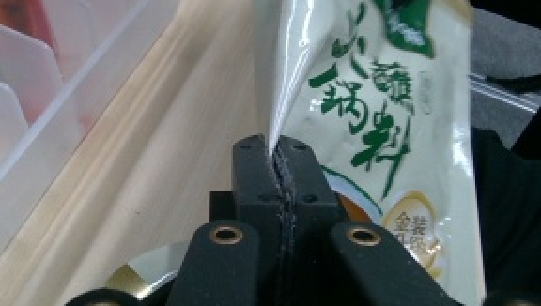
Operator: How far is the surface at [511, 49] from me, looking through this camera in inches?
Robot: Approx. 61.9 in.
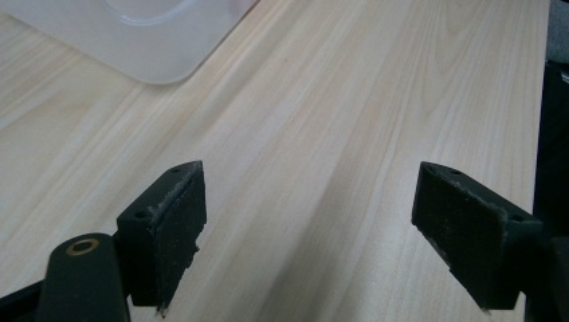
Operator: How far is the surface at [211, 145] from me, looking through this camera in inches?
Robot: Approx. 6.0 in.
